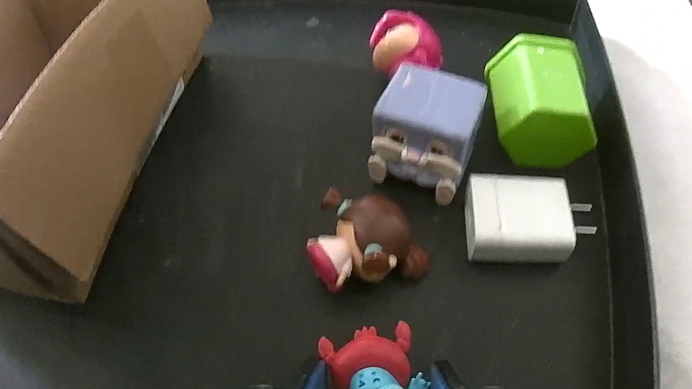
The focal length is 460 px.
If the green hexagonal block located at (535,78) slid into the red cap located at (367,348), which way would the red cap located at (367,348) get knocked from the camera's view, right or left?
(1) right
(2) left
(2) left
Which way would a fan aimed from the green hexagonal block located at (535,78) at the red cap located at (367,348) push the air, left or right as seen by the camera?
(1) left
(2) right
(1) left
Zoomed in at the top of this image and scrolling down, which of the red cap located at (367,348) or the green hexagonal block located at (535,78) comes into view first?
(1) the red cap
(2) the green hexagonal block
(2) the green hexagonal block
Rebuilding this photo as paper cutout layers, should the red cap located at (367,348) be placed in front of the green hexagonal block located at (535,78)?
(1) yes
(2) no
(1) yes
